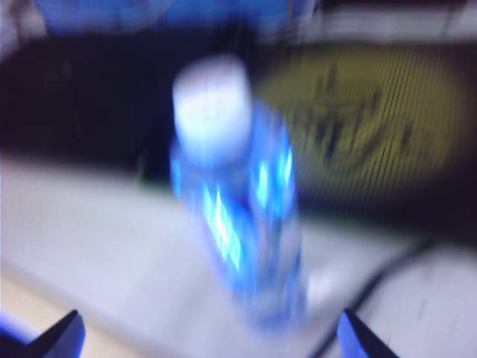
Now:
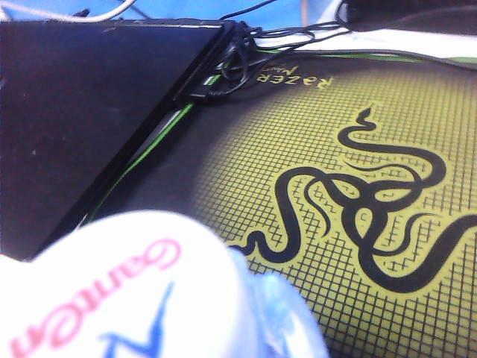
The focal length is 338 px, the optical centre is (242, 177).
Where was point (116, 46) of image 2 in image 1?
[151, 47]
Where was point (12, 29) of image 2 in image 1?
[61, 39]
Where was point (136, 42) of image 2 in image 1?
[165, 43]
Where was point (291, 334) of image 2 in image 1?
moved
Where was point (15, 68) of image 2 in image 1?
[75, 66]
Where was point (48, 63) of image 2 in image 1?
[101, 61]
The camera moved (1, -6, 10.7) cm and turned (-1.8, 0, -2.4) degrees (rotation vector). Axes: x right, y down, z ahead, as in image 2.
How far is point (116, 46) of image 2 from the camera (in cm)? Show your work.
In image 1: (151, 47)
Lens distortion: small
Without the rotation = (151, 47) rotated by (1.8, 0, 2.4) degrees = (156, 31)
Shift in x = 156 - 116 = 40 px
Pixels from centre = 156 - 242 = -86 px
Depth = (focal length * move right - pixels from centre * move ahead) / shift = (338 * 1 - (-86) * 10.7) / 40 = (338 - (-920.2)) / 40 = 1258.2 / 40 = 31.5 cm
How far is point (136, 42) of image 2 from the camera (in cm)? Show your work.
In image 1: (165, 43)
Lens distortion: small
Without the rotation = (165, 43) rotated by (1.8, 0, 2.4) degrees = (170, 27)
Shift in x = 170 - 136 = 34 px
Pixels from centre = 170 - 242 = -72 px
Depth = (focal length * move right - pixels from centre * move ahead) / shift = (338 * 1 - (-72) * 10.7) / 34 = (338 - (-770.4)) / 34 = 1108.4 / 34 = 32.6 cm
